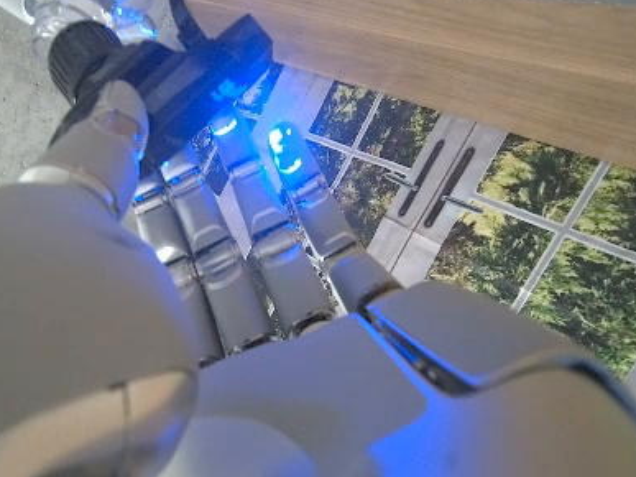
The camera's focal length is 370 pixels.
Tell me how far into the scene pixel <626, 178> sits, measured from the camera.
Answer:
52.2 centimeters from the camera.
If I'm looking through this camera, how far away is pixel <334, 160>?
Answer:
The depth is 71.8 centimeters.
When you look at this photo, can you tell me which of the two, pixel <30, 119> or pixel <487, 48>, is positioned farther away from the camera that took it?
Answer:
Pixel <30, 119>, it's more distant.
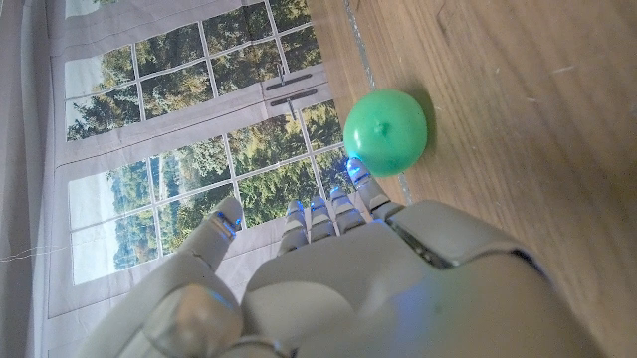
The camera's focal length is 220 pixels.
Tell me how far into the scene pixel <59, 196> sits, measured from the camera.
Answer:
53.7 centimeters from the camera.
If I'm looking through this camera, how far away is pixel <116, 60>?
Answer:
The depth is 61.8 centimeters.
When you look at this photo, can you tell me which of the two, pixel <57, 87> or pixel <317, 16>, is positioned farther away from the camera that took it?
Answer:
Pixel <57, 87>, it's more distant.
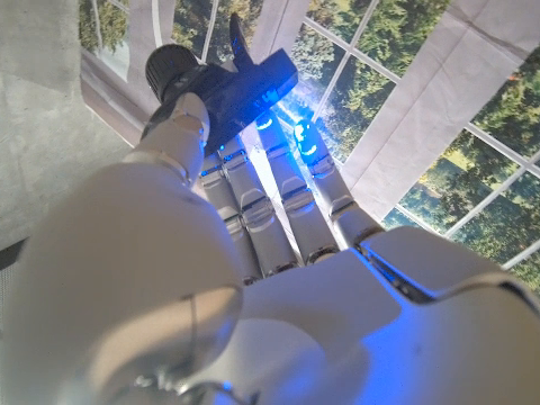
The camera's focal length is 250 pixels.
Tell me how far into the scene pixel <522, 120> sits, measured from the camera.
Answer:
43.7 centimeters from the camera.
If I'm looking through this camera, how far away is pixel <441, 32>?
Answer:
The depth is 44.1 centimeters.
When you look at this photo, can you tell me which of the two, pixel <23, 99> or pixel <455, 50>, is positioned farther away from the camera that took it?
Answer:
Pixel <23, 99>, it's more distant.
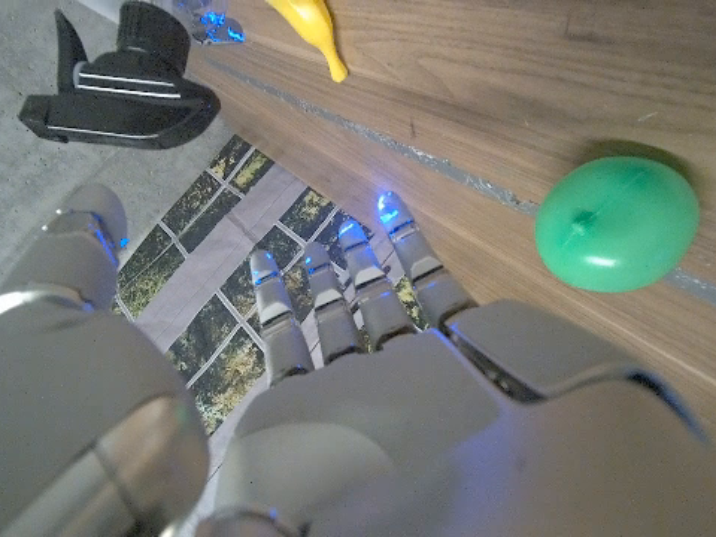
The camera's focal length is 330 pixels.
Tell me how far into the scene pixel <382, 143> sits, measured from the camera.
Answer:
39.6 centimeters from the camera.
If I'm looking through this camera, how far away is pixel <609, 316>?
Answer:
The depth is 32.2 centimeters.
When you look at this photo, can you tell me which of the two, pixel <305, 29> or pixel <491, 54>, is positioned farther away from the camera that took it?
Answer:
Pixel <305, 29>, it's more distant.
